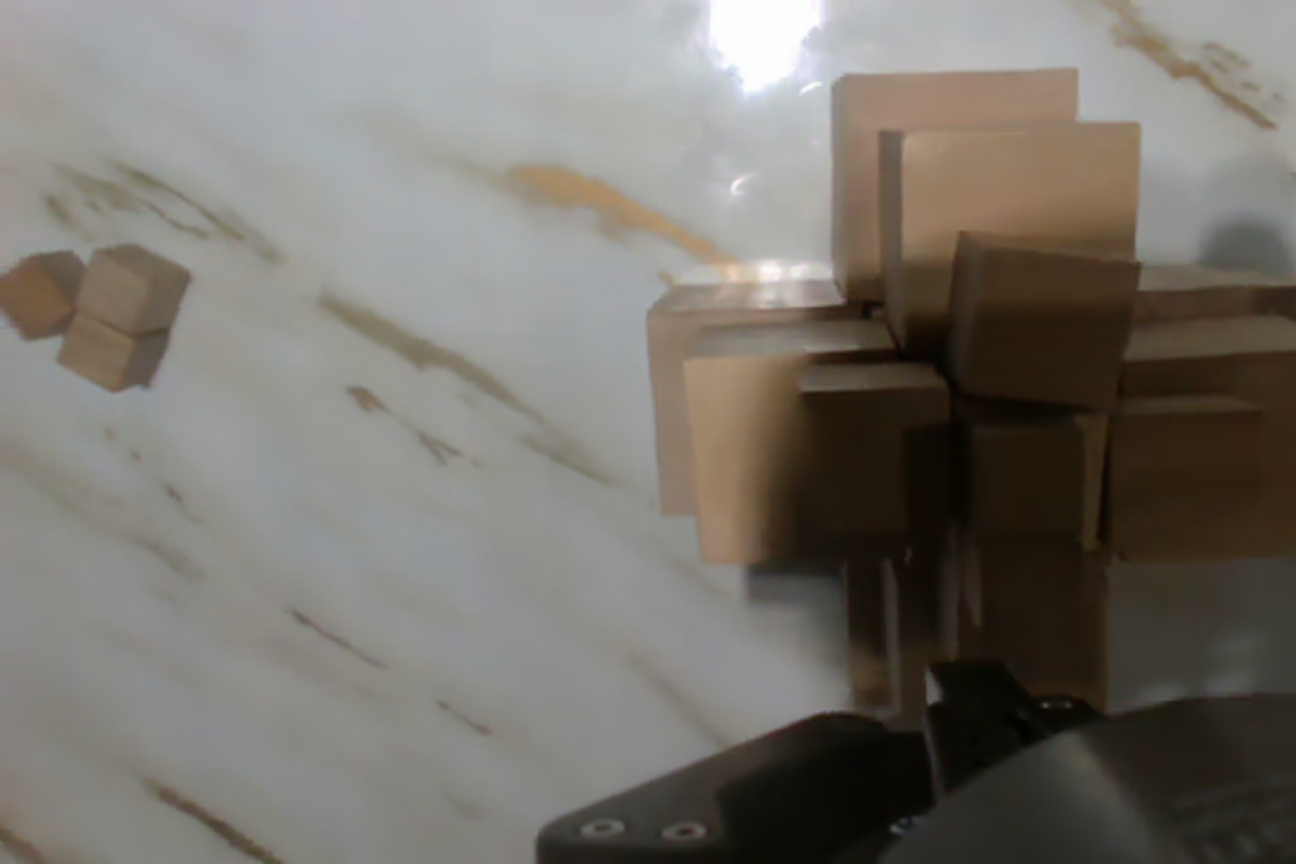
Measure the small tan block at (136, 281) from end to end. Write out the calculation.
True span ~ 2.8 cm
Opposite edges: (114, 328), (150, 252)
Apparent span = sqrt((150 - 114)**2 + (328 - 252)**2) = 84 px
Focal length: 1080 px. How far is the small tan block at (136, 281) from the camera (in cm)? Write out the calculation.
Depth = focal length * true span / apparent span = 1080 * 2.8 / 84 = 36.0 cm
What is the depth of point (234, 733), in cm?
41.4
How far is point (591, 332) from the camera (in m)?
0.369
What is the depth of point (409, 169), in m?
0.355
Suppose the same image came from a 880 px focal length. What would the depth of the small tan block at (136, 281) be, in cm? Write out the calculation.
Depth = focal length * true span / apparent span = 880 * 2.8 / 84 = 29.3 cm
